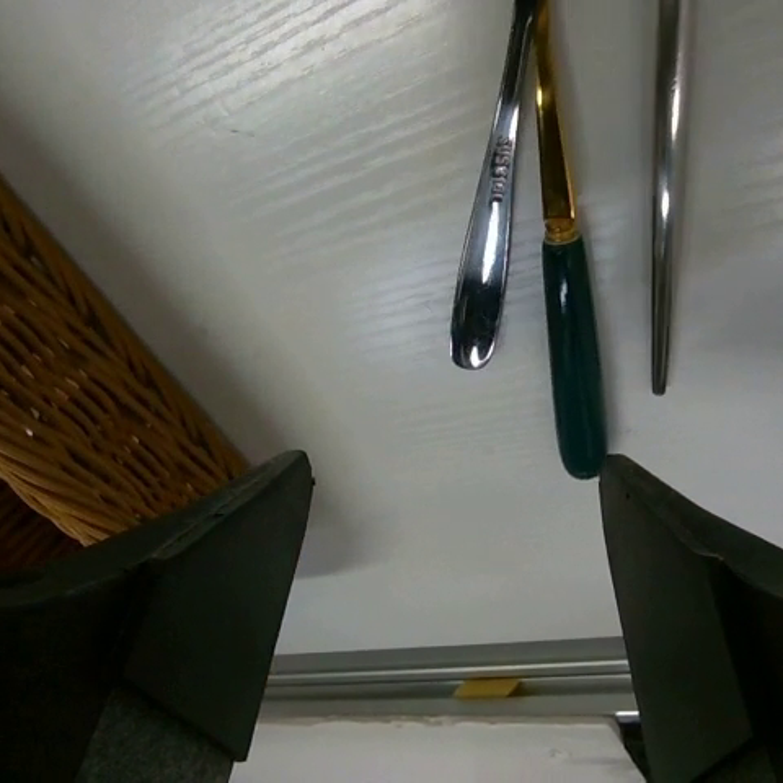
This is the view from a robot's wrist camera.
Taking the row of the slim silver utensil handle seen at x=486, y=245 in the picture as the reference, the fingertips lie below it.
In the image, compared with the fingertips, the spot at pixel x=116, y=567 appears lower.
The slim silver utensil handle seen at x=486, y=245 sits 16.7 centimetres from the camera.
